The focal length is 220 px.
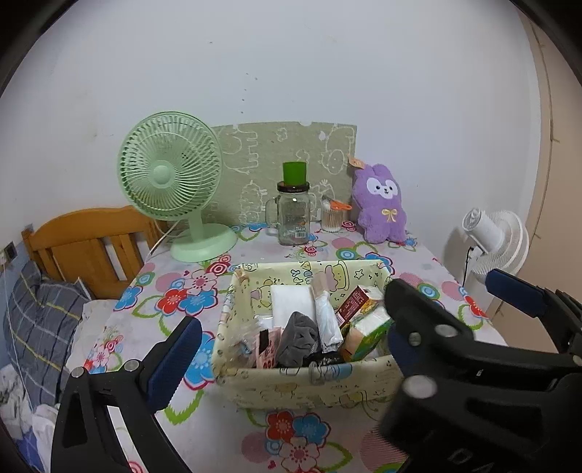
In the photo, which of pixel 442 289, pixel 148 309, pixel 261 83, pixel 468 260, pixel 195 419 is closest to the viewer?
pixel 195 419

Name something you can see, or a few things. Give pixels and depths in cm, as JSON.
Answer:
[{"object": "pale yellow fabric basket", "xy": [302, 382], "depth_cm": 15.9}, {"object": "grey cloth", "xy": [298, 338], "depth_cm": 21.4}, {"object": "green desk fan", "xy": [171, 178], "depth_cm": 33.1}, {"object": "cotton-swab pot", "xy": [333, 216], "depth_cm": 56.2}, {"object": "purple plush bunny", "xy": [381, 203], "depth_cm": 51.3}]

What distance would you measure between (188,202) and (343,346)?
352mm

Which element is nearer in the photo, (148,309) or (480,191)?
(148,309)

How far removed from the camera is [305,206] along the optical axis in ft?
1.598

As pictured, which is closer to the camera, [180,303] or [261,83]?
[180,303]

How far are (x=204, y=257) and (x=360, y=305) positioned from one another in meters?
0.370

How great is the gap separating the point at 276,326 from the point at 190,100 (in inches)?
22.65

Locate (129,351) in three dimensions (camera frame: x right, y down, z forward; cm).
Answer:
(-25.3, 15.0, 25.3)

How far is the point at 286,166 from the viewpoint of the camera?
0.447 m

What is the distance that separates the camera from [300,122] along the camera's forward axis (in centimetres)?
50.8

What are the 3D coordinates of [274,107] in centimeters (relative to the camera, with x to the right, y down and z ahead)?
(-4.7, -37.3, 48.1)

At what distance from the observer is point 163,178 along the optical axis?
32.5 cm

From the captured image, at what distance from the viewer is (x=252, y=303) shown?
302 mm

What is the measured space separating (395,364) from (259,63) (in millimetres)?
651

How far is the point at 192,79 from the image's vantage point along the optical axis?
40.4 cm

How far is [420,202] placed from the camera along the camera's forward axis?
0.650 meters

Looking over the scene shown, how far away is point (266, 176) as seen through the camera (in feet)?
1.889
